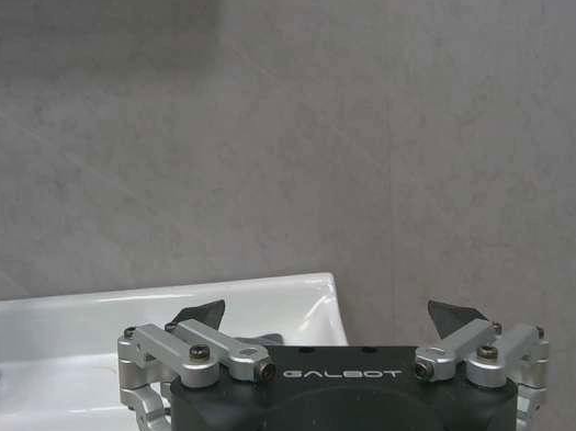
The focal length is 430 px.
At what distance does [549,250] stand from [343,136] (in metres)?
0.31

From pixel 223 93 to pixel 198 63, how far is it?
0.136 feet

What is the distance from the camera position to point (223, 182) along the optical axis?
0.50 meters

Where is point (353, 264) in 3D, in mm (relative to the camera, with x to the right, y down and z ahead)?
(82, 61, 532)

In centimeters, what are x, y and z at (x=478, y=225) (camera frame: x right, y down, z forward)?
(23.9, 1.2, 52.6)

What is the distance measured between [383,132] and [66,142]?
0.36 meters

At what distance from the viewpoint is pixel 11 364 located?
50.1 centimetres

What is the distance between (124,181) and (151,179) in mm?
31

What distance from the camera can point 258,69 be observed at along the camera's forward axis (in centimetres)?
47.1

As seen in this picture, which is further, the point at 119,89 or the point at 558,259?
the point at 558,259

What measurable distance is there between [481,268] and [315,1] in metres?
0.38

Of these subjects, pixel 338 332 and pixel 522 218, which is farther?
pixel 522 218

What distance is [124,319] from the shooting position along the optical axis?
505 millimetres

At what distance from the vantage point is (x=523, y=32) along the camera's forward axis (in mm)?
472

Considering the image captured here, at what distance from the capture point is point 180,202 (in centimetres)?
50.3

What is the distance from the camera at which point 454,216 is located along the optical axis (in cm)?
52.2

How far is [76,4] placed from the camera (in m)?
0.45

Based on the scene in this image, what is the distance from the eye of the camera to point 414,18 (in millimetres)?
465

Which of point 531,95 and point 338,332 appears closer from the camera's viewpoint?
point 338,332

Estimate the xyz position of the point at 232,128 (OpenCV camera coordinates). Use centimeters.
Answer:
(-6.3, -9.8, 48.6)

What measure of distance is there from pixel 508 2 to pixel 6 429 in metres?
0.68
